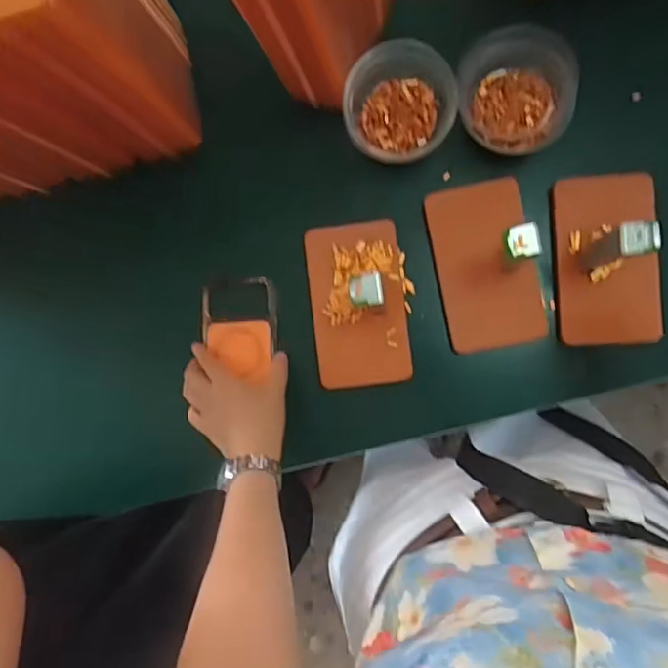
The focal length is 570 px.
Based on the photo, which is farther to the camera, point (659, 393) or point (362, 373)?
point (659, 393)

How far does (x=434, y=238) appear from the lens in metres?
0.601

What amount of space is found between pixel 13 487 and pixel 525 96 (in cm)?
87.8

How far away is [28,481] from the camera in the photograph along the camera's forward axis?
2.869ft

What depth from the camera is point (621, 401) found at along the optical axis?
120.0 centimetres

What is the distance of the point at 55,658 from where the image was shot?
42.0 centimetres

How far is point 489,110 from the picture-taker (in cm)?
57.4

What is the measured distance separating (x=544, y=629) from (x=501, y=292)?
40.8cm

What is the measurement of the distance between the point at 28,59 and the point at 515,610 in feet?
1.458

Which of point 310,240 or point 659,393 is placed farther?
point 659,393

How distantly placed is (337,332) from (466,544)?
0.956ft

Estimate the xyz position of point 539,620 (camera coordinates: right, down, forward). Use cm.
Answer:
(8.5, 11.8, 23.4)

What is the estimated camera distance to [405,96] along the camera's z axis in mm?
585

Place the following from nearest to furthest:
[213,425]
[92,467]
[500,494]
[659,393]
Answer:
[500,494] → [213,425] → [92,467] → [659,393]

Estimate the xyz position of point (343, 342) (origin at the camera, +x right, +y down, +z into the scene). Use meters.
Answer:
(0.010, 0.009, 0.600)

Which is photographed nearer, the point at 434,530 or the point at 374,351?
the point at 434,530

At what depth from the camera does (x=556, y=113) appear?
55.4 centimetres

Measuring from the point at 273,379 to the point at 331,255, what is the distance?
0.144 meters

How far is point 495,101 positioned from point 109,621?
59.8 centimetres

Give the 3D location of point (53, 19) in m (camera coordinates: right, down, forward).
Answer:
(-0.178, -0.200, 0.360)

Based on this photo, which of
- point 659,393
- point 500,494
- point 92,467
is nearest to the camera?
point 500,494

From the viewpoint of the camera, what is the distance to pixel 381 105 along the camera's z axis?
1.929 feet

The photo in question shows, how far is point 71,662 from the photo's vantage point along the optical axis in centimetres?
42.6
